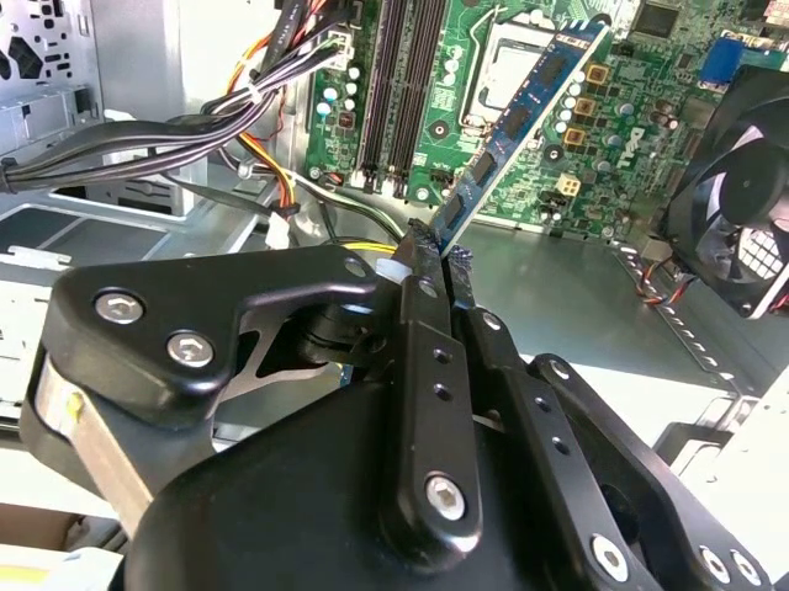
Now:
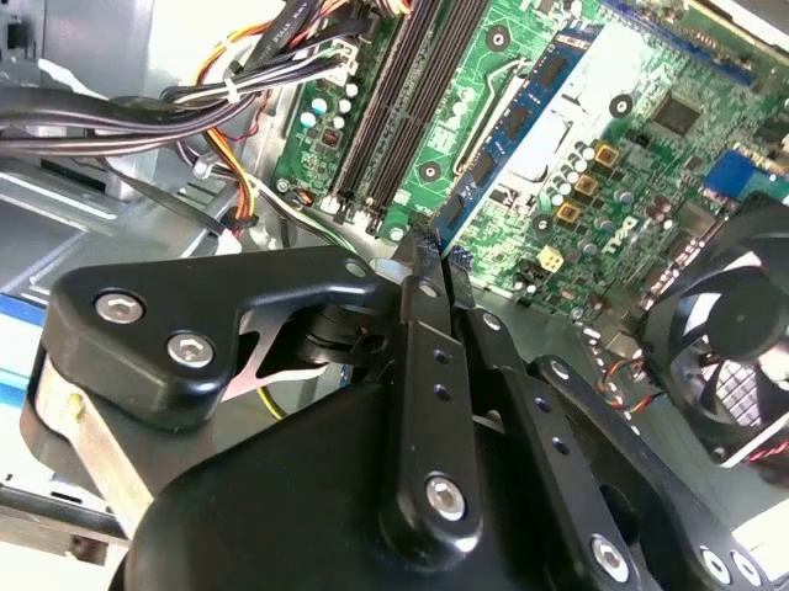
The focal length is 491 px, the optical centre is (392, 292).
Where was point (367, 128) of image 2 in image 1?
[375, 104]
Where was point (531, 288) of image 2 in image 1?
[557, 216]
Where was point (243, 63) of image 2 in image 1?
[259, 69]
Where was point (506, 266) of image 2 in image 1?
[529, 201]
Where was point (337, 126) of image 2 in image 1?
[349, 108]
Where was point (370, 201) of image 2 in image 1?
[392, 168]
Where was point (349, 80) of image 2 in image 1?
[350, 65]
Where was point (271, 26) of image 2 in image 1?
[274, 33]
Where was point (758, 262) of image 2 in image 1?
[761, 134]
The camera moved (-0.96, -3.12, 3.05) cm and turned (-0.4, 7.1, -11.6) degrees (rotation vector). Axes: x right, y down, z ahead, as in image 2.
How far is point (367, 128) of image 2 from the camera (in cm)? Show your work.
In image 1: (375, 104)
Lens distortion: small
With the camera's turn undone = (375, 104) rotated by (0.4, -7.1, 11.6) degrees = (353, 93)
Disparity in y = 93 − 128 = -35 px
Pixels from centre = 93 − 292 = -199 px
Depth = (focal length × move down − pixels from centre × move ahead) / disparity = (491 × (-3.12) − (-199) × 3.05) / (-35) = (-1531.92 − (-606.95)) / (-35) = -924.97 / (-35) = 26.4 cm
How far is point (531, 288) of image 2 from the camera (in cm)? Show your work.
In image 1: (557, 216)
Lens distortion: small
With the camera's turn undone = (557, 216) rotated by (0.4, -7.1, 11.6) degrees = (504, 243)
Disparity in y = 243 − 288 = -45 px
Pixels from centre = 243 − 292 = -49 px
Depth = (focal length × move down − pixels from centre × move ahead) / disparity = (491 × (-3.12) − (-49) × 3.05) / (-45) = (-1531.92 − (-149.45)) / (-45) = -1382.47 / (-45) = 30.7 cm
